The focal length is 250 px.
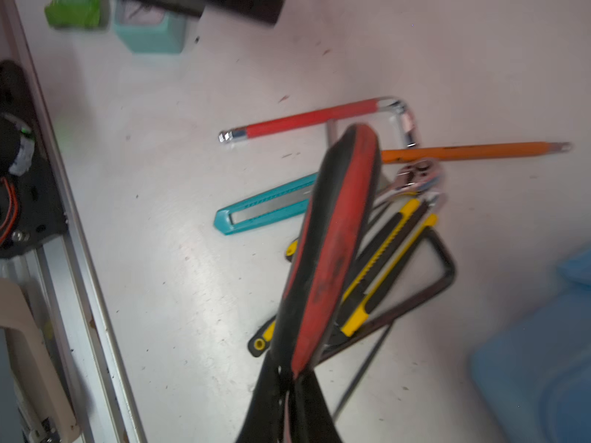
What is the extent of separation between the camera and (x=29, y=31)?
27.3cm

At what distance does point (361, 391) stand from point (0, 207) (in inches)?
15.03

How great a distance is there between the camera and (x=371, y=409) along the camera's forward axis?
0.21 metres

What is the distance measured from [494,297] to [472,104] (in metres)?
0.17

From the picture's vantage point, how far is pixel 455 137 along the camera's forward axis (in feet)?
0.79

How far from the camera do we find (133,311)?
22.5 cm

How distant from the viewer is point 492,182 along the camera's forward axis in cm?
23.4

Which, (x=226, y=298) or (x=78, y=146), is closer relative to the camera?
(x=226, y=298)

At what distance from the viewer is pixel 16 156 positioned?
0.23m

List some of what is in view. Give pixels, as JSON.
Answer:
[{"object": "blurred red-and-black tool handle", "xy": [334, 237]}]

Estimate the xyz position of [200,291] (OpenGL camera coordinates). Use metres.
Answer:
(-0.089, -0.061, -0.226)

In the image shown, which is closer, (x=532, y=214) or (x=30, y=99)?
(x=532, y=214)

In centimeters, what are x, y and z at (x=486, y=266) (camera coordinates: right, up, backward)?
(16.4, -3.6, -22.4)

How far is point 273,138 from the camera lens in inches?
9.66

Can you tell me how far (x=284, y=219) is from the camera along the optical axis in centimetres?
22.7

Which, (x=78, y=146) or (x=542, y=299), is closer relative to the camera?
(x=542, y=299)

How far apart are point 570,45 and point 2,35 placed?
23.94 inches

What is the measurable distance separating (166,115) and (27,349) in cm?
23.5
